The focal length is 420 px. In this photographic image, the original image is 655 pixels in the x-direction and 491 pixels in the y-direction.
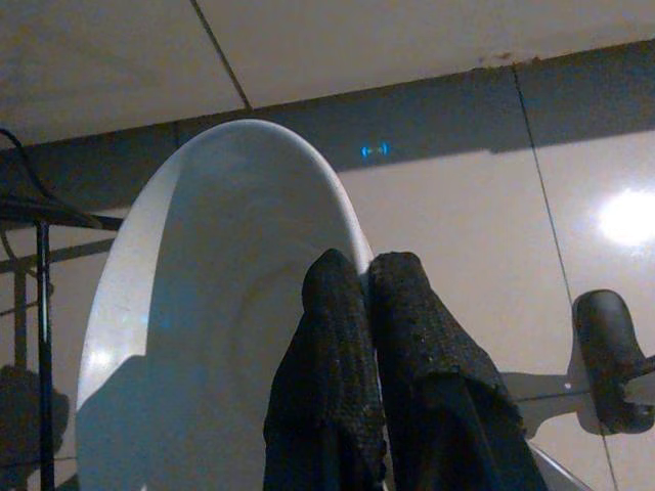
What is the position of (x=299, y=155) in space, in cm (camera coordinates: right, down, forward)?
(-1.0, -2.8, 12.6)

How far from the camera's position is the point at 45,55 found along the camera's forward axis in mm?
483

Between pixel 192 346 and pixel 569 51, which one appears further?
pixel 569 51

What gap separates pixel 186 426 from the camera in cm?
18.2

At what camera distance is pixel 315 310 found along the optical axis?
2.90 inches

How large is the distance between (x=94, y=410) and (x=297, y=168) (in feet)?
0.44

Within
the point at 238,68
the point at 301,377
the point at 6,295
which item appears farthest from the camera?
the point at 6,295

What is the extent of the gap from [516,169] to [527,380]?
0.32 metres

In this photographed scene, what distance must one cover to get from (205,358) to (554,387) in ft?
1.85

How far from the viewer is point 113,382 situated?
7.15 inches

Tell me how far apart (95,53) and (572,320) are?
72.4 centimetres

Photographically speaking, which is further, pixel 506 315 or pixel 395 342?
pixel 506 315

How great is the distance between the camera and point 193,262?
0.20m

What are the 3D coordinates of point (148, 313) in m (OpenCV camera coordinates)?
(-0.086, 0.032, 0.195)

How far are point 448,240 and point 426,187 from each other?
3.57 inches

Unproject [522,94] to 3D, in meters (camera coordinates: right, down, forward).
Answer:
(0.305, -0.244, 0.656)

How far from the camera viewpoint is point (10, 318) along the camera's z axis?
65.5 cm

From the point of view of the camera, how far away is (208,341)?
19.4 centimetres

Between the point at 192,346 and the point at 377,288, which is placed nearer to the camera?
the point at 377,288

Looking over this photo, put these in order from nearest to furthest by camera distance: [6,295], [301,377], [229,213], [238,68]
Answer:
[301,377] < [229,213] < [238,68] < [6,295]

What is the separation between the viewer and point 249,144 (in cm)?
15.2

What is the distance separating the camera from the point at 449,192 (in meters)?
0.65

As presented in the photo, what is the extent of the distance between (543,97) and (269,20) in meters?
0.45
